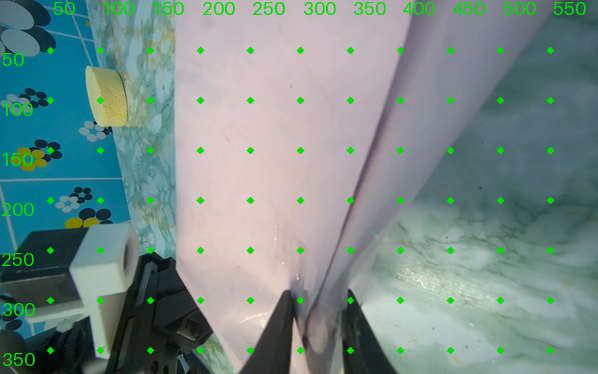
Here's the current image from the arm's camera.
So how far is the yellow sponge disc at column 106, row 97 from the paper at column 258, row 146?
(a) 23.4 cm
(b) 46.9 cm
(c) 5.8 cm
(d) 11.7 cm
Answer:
(b)
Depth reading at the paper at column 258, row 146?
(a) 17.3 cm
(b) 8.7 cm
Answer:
(b)
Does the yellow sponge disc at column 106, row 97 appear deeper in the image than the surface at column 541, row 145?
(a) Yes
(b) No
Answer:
(a)
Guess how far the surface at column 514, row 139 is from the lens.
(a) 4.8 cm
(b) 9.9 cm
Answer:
(b)
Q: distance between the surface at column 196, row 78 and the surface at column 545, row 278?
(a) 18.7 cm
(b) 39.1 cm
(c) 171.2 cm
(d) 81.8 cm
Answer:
(a)
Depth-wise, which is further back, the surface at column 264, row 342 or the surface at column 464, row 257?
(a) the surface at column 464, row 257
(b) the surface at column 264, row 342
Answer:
(a)
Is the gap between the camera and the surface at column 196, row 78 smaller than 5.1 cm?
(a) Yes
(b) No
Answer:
(b)
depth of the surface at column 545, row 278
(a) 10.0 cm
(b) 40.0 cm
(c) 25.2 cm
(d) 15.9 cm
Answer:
(a)
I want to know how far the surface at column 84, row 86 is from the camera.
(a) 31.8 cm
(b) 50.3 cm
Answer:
(b)
